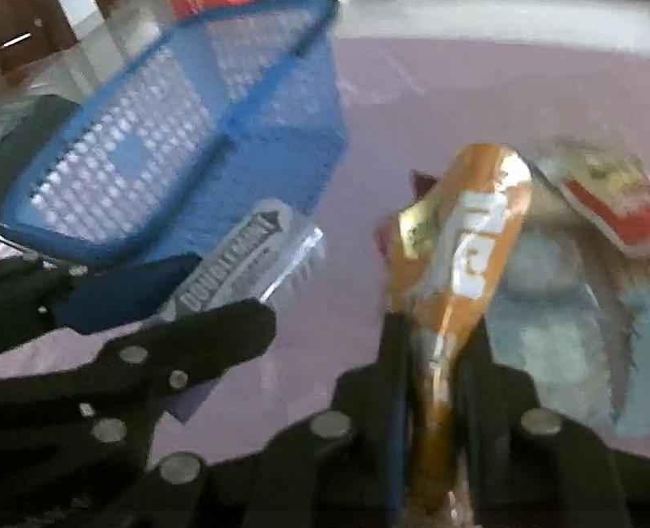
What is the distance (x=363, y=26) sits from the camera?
1500mm

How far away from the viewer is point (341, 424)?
0.256 ft

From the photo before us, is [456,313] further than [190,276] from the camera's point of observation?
No

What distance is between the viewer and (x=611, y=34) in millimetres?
1109

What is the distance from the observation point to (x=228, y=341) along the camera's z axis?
131mm

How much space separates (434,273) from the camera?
97 mm

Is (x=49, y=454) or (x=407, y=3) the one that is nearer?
(x=49, y=454)

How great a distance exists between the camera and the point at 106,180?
36.4 cm

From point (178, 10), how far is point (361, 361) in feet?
6.951

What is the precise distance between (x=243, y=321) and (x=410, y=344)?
0.184 feet

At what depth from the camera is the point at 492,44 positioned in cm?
45.7

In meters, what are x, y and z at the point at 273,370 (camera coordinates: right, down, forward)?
(-0.034, 0.067, 0.308)

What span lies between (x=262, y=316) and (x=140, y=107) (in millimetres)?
310

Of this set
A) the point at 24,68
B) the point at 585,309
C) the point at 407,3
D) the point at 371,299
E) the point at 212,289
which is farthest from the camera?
the point at 24,68

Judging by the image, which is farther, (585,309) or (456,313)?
(585,309)

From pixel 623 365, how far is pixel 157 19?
265.9cm

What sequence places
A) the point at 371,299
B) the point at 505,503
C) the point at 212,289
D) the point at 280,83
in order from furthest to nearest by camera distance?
the point at 371,299 > the point at 280,83 > the point at 212,289 > the point at 505,503

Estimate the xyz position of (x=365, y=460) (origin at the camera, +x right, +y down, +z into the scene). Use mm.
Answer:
(5, 31, 74)

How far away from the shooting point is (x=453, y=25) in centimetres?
134.2

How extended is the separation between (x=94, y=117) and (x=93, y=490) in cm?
33.1

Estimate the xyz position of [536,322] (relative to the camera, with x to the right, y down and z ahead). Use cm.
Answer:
(10.6, 3.2, 23.4)

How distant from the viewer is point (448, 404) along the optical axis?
9.1cm

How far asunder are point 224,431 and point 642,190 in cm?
29.6
